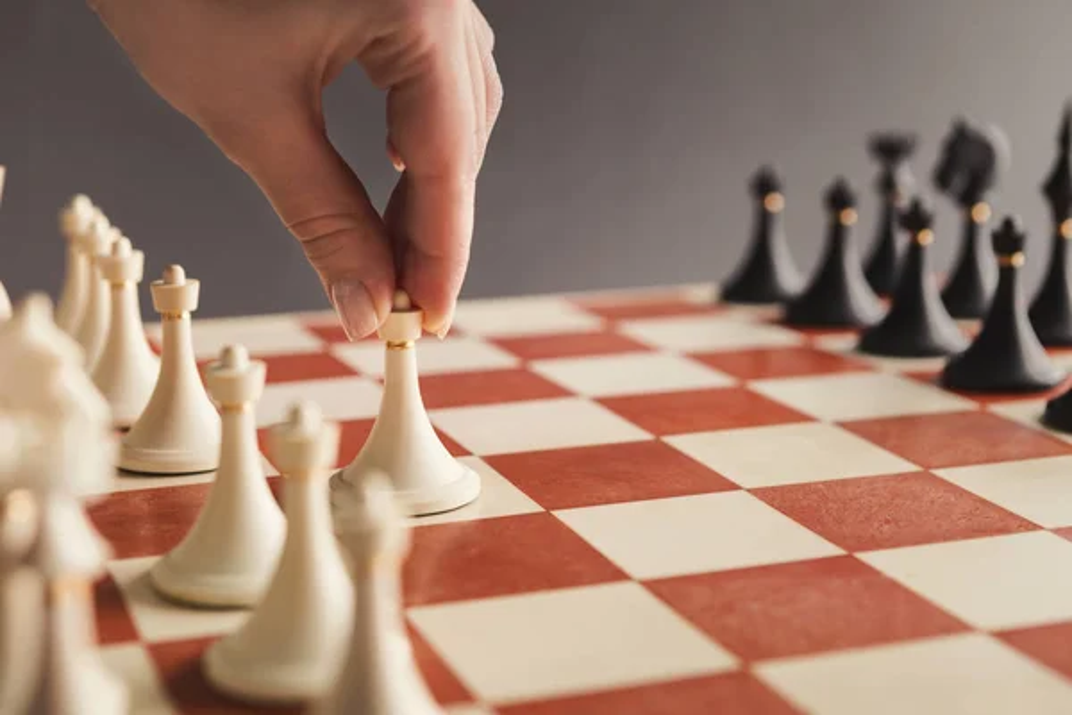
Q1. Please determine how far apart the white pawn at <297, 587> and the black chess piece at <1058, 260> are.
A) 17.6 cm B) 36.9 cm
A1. B) 36.9 cm

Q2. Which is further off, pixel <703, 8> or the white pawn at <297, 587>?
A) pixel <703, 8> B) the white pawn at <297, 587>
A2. A) pixel <703, 8>

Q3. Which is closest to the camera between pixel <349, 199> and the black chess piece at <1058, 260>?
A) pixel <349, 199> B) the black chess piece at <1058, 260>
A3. A) pixel <349, 199>

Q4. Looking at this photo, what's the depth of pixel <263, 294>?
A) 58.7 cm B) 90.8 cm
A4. B) 90.8 cm

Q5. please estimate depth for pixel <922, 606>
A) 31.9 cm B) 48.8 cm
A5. B) 48.8 cm

